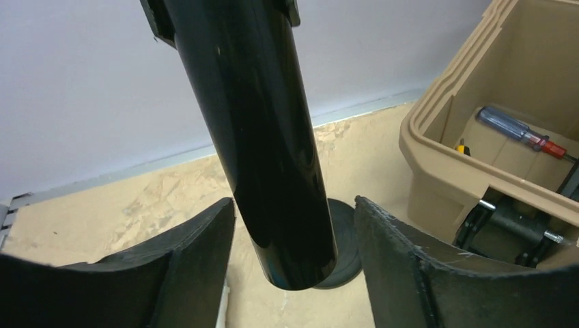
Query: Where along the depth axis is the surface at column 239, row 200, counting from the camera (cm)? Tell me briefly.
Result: Roughly 11.1cm from the viewpoint.
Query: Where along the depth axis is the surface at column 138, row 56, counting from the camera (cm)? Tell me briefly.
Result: Roughly 35.2cm from the viewpoint.
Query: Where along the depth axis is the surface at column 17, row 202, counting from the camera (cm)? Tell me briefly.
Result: Roughly 52.4cm from the viewpoint.
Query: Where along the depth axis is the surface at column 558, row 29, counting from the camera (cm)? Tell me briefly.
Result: Roughly 28.3cm from the viewpoint.
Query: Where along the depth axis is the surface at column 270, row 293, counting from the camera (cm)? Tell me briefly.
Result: Roughly 34.6cm from the viewpoint.
